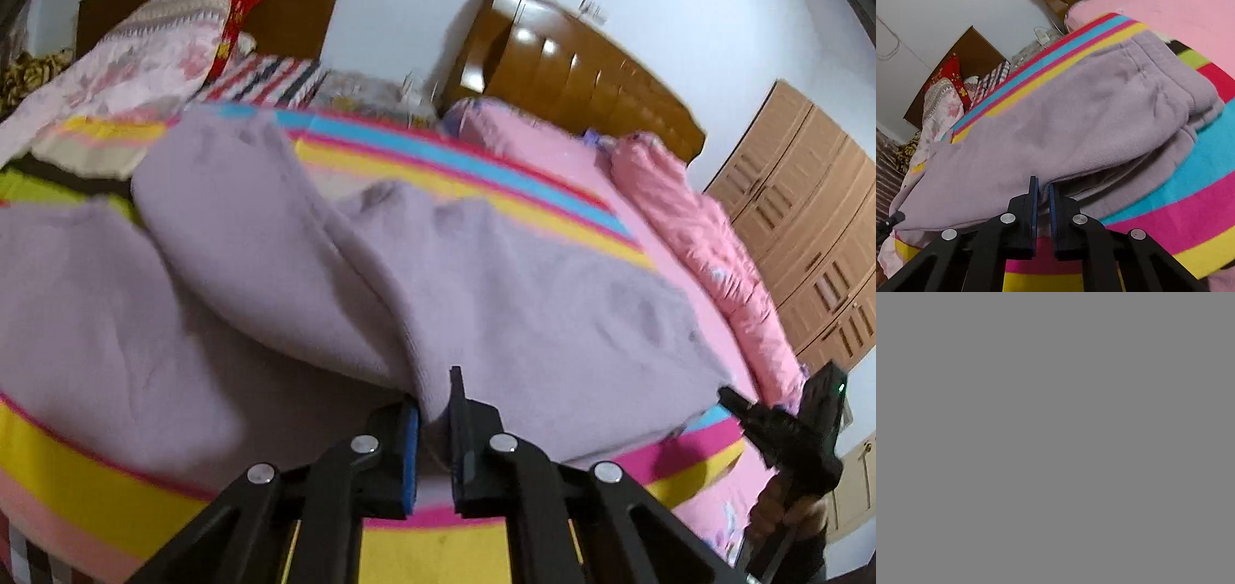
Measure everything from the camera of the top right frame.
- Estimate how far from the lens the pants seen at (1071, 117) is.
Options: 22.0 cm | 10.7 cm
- 22.0 cm
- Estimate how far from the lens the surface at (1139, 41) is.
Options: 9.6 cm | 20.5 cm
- 20.5 cm
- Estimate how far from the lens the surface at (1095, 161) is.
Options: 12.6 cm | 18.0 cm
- 12.6 cm
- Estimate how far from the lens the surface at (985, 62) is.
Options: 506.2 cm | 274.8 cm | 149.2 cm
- 149.2 cm
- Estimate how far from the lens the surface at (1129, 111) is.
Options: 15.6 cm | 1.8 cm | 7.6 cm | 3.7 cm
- 15.6 cm
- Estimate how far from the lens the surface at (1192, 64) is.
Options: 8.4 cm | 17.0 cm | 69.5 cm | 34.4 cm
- 17.0 cm
